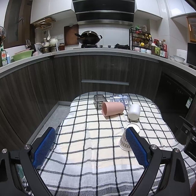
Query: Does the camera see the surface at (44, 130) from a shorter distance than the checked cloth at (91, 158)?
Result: No.
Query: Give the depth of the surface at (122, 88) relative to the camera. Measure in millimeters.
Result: 1108mm or so.
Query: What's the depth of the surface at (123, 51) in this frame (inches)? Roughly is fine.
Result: Looks like 34in.
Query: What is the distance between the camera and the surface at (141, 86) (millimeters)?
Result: The depth is 1062mm.
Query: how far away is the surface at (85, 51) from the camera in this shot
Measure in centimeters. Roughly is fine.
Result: Depth: 91cm.
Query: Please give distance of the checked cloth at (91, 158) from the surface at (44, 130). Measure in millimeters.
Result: roughly 901mm
